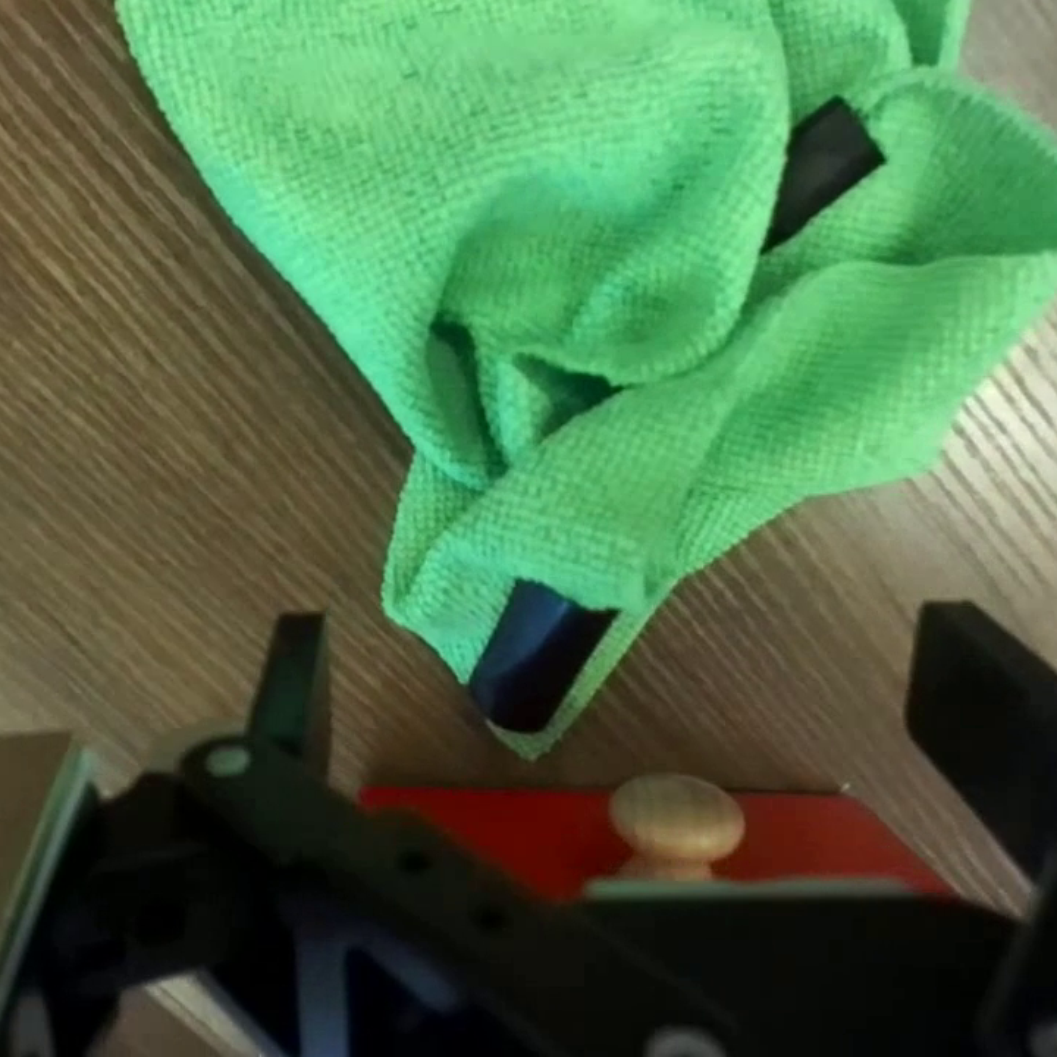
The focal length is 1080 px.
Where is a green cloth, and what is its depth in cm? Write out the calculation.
Location: (492, 163)
Edge pixels: (357, 363), (970, 84)
Span in the image = √((970 − 357)² + (363 − 84)²) = 674 px
Physical span ≈ 11.5 cm
Distance from the camera = focal length × physical span / span in the image = 1080 × 11.5 / 674 = 18.4 cm
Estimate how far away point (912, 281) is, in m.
0.188
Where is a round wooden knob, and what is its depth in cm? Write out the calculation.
Location: (674, 812)
Edge pixels: (614, 827), (743, 827)
Span in the image = 743 − 614 = 129 px
Physical span ≈ 2.3 cm
Distance from the camera = focal length × physical span / span in the image = 1080 × 2.3 / 129 = 19.3 cm
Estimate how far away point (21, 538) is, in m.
0.231
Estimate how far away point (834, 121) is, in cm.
18.9
